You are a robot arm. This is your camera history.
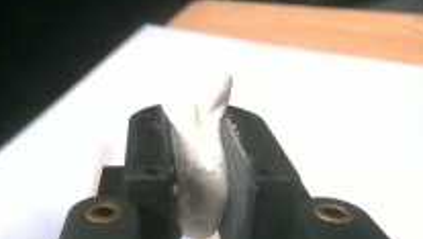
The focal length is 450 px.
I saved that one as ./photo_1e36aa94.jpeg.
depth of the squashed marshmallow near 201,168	9.6 cm
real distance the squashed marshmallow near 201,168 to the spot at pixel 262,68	37.0 cm
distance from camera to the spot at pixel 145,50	57.2 cm
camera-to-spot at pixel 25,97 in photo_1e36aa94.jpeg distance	110.8 cm
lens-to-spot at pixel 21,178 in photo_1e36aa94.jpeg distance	45.6 cm
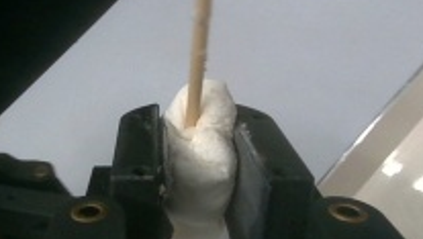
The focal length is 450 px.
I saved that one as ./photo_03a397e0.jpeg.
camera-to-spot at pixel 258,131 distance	9.2 cm
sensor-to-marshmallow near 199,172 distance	9.1 cm
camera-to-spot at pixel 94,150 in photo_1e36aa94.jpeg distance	44.9 cm
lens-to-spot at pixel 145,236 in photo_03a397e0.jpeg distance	7.6 cm
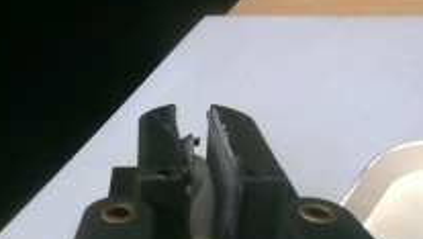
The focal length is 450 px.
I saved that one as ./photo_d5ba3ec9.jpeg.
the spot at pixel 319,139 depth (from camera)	33.3 cm
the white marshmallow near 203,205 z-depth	9.5 cm
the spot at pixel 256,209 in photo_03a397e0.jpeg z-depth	8.0 cm
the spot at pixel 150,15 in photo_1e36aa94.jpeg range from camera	133.2 cm
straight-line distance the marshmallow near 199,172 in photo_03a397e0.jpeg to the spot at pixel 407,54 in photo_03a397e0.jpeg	20.2 cm
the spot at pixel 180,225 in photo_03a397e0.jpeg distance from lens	9.6 cm
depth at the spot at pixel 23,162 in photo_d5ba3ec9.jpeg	103.9 cm
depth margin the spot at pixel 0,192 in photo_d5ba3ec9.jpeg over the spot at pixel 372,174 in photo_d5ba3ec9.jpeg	74.7 cm
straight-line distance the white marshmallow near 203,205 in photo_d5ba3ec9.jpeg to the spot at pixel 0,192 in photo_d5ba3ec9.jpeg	106.7 cm
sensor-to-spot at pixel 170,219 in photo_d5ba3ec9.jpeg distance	8.5 cm
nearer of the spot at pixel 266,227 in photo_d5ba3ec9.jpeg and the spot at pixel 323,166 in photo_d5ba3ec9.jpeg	the spot at pixel 266,227 in photo_d5ba3ec9.jpeg
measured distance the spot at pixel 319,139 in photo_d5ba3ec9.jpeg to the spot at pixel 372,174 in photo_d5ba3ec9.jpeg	6.5 cm
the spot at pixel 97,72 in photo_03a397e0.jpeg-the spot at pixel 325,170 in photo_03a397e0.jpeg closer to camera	the spot at pixel 325,170 in photo_03a397e0.jpeg
